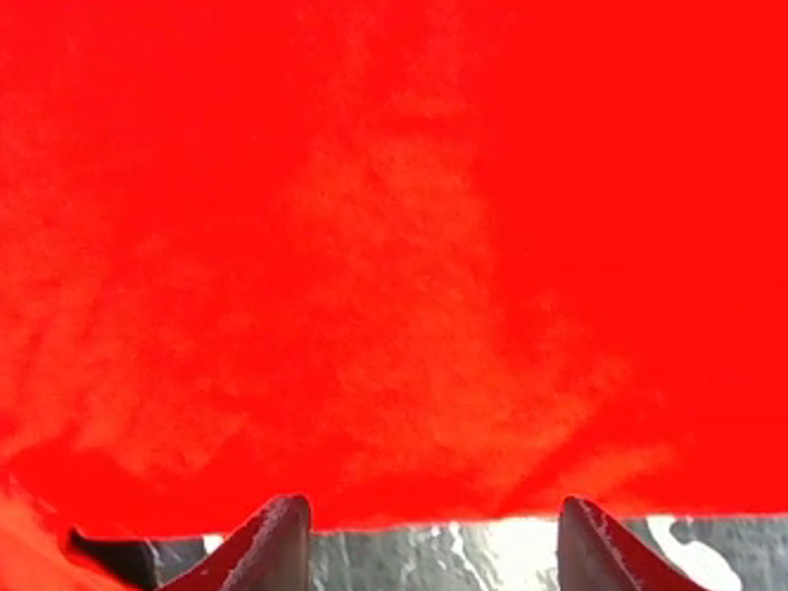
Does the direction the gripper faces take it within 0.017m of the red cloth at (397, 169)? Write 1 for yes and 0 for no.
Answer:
0
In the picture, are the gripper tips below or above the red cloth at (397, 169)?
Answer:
In the picture, the gripper tips are below the red cloth at (397, 169).
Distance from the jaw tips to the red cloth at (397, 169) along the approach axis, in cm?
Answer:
14.8cm more.
